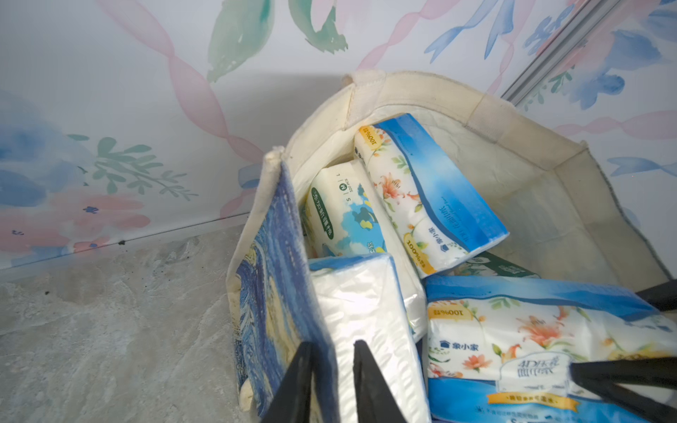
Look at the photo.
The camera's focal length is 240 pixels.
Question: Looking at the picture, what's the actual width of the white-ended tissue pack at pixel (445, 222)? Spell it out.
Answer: seven centimetres

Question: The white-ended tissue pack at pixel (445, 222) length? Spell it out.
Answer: thirteen centimetres

